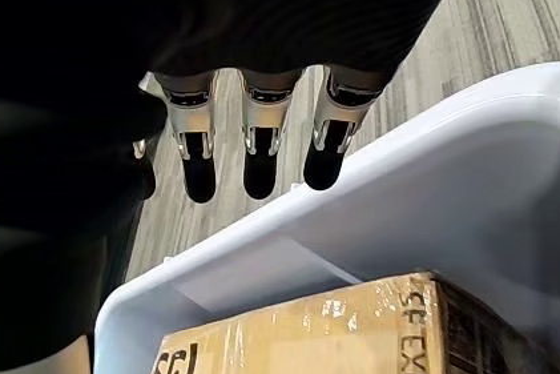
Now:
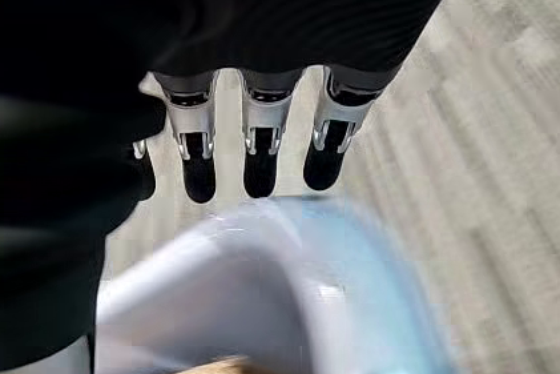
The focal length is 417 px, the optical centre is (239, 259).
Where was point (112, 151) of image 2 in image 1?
on the gripper
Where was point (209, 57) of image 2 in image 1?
on the gripper
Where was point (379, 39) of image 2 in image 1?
on the gripper
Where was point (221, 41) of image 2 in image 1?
on the gripper
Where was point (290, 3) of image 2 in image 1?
on the gripper
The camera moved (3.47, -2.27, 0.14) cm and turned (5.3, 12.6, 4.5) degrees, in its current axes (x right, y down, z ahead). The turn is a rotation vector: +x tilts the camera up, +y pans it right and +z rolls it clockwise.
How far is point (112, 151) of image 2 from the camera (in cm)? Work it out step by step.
Same point in image 1: it moves with the camera, so can't triangulate
Depth by eye ≈ 5.4 cm
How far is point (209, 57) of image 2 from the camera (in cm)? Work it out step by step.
Same point in image 1: it moves with the camera, so can't triangulate
Depth by eye ≈ 8.3 cm
